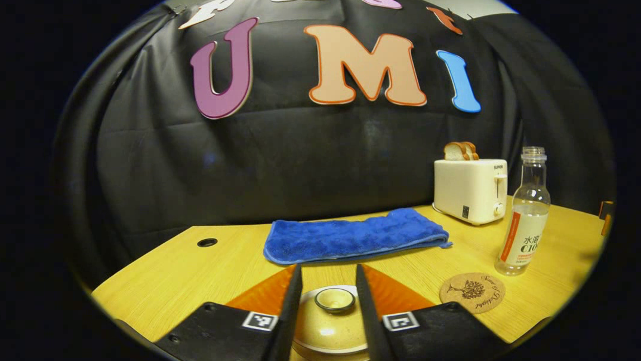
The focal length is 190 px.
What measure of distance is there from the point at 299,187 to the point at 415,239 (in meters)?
0.31

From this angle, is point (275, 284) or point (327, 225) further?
point (327, 225)

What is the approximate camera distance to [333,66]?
1.309 ft

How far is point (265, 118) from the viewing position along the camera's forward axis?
433 mm

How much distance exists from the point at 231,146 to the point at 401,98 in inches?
18.18

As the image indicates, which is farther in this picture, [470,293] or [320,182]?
[320,182]

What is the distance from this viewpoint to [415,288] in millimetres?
183

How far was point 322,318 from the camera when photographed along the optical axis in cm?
14.8

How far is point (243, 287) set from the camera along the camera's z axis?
220mm

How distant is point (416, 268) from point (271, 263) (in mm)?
232

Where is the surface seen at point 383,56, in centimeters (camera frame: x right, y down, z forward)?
(16.3, -38.9, 40.5)

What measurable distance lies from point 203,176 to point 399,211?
0.51m

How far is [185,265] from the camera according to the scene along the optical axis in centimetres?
26.6

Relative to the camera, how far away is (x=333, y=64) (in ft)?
1.30

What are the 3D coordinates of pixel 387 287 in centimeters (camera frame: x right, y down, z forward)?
(4.1, 7.7, 10.0)

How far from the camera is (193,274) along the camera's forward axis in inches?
9.37

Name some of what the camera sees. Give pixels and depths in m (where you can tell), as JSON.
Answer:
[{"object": "folded blue towel", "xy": [354, 235], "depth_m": 0.313}, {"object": "cream toaster", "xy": [469, 190], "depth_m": 0.324}, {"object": "round cork coaster", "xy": [472, 292], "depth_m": 0.132}, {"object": "clear water bottle", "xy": [524, 217]}]

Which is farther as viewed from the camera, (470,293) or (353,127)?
(353,127)
